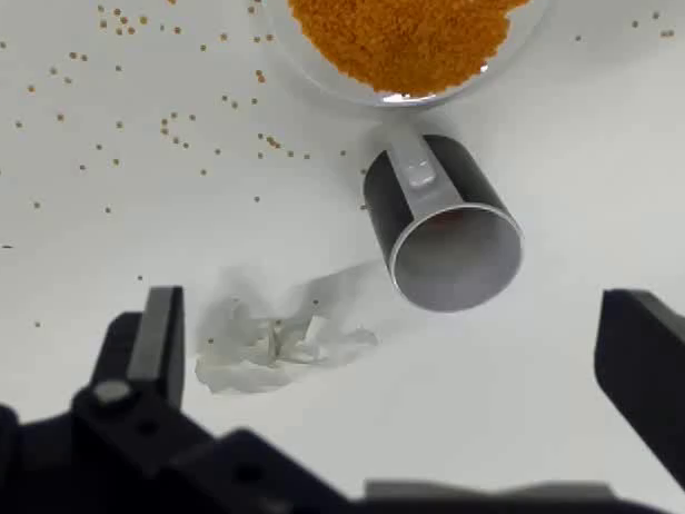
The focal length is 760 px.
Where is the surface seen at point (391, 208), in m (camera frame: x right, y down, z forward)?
(0.031, -0.033, 0.514)

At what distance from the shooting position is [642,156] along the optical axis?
60.5 cm

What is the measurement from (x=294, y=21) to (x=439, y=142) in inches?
5.53

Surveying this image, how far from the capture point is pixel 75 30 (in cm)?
46.9

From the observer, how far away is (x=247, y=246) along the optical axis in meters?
0.593

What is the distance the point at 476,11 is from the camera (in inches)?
19.83

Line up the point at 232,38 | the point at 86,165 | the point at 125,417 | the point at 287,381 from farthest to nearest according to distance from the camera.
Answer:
the point at 287,381 → the point at 86,165 → the point at 232,38 → the point at 125,417

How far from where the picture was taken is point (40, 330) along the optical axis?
60.7 centimetres

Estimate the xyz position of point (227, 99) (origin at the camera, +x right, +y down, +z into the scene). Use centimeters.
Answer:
(-8.0, -10.9, 51.7)

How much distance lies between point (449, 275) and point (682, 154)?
0.211m

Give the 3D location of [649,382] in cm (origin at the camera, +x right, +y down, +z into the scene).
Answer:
(5.6, 2.3, 15.1)

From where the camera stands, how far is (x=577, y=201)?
2.032 feet

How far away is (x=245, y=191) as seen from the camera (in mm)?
562

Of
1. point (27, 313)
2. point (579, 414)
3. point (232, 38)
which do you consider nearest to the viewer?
point (232, 38)

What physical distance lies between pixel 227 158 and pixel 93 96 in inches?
4.10

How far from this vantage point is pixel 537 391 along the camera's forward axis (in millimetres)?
743

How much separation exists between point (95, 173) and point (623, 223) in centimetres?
41.5

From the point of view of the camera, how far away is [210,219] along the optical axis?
0.571m

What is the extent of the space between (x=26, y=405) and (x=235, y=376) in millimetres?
208

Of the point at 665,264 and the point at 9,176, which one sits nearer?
the point at 9,176

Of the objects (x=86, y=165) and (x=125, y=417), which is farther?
(x=86, y=165)

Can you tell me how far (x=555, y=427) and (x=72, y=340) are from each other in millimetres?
465

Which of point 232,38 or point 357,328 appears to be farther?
point 357,328
